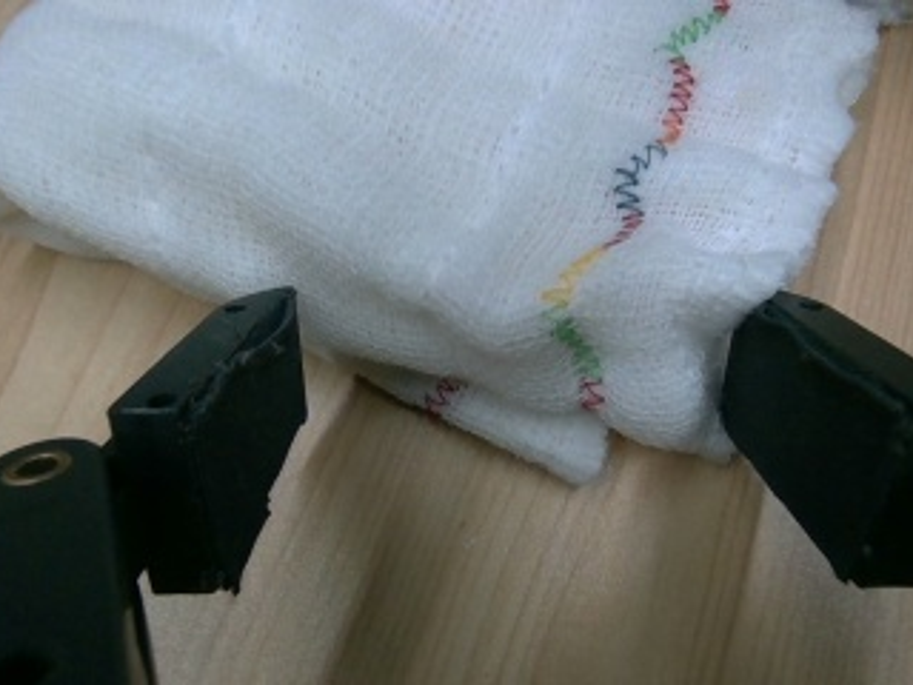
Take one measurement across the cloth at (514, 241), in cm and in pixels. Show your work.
Real span ≈ 13.8 cm
Edge pixels: (38, 241), (811, 241)
Span in pixels = 811 - 38 = 773 px
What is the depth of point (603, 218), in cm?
9.4
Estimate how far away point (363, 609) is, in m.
0.10
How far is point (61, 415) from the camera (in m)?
0.11
